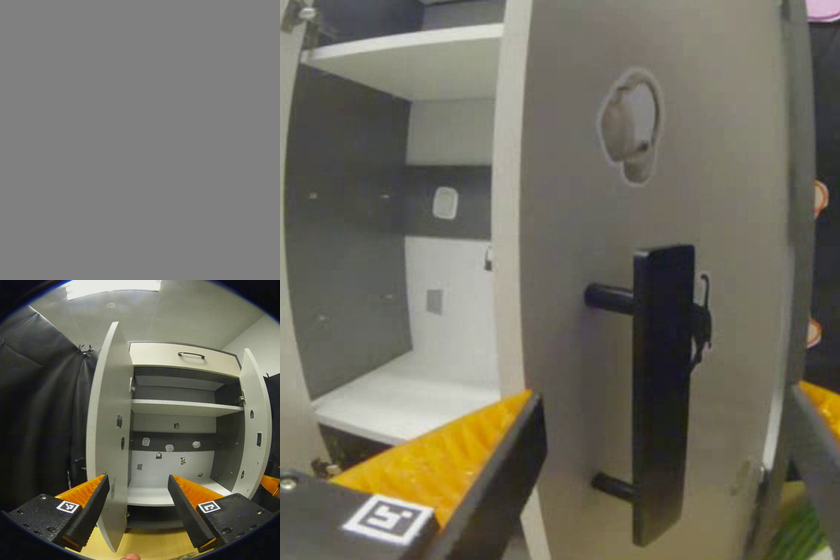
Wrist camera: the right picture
camera to pixel (485, 192) distance pls
Tell me briefly.

Along the camera's viewing axis, pixel (485, 192) is 26.5 inches out.

What's the z-distance of pixel (393, 359) from the camera? Tell me briefly.

The range from the camera to pixel (393, 359) is 28.1 inches.

What is the distance between the camera and pixel (395, 202)? Tell me briefly.

The camera is separated from pixel (395, 202) by 27.0 inches.

Camera-to-pixel (839, 451) range? Use a full sentence.

From the viewpoint of this photo, pixel (839, 451) is 3.9 inches away.

Depth reading at pixel (402, 252)? Use a full sentence.

Seen from the camera, pixel (402, 252) lies at a depth of 28.5 inches.

Depth of pixel (834, 247) from the viewer? Use a full sentence.

The distance from the camera to pixel (834, 247) comes out to 27.7 inches.

